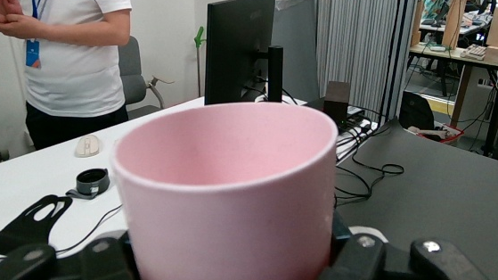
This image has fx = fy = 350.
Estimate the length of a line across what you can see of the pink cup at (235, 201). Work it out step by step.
Physical span ≈ 6.1 cm
Endpoints: (122, 201), (332, 201)
Apparent span = 332 - 122 = 210 px
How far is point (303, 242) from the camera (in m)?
0.10
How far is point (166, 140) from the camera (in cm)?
12.9
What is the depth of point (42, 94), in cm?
116.5
